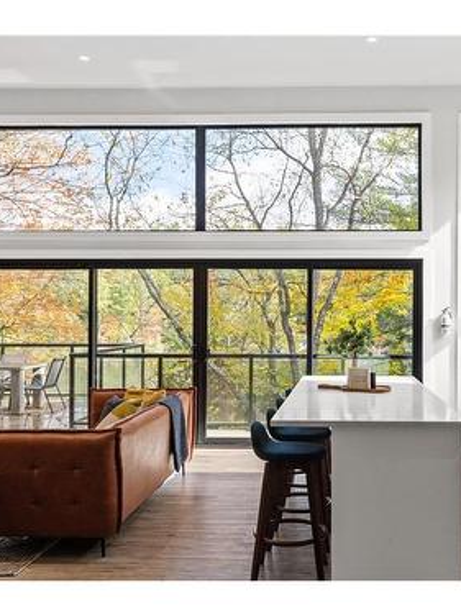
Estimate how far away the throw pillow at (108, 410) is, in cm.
537.9
